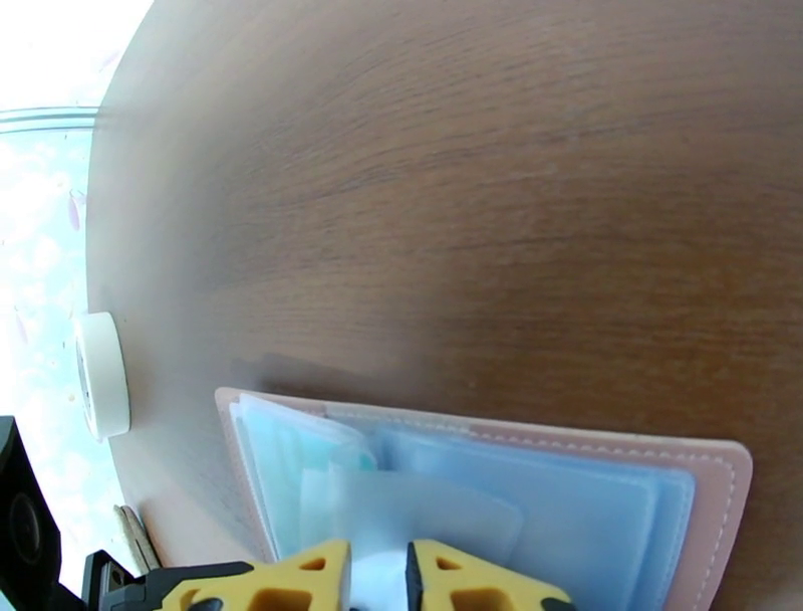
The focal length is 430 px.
Which side of the frame should the arm head for if it wants to touch the tape roll: right or left? left
Would shifting the gripper to the left, as the camera sees it, shrink its sideways misalignment with the tape roll? yes
Would the card holder at [721, 467] be on the right or left hand side of a person looking over the camera's shoulder? right
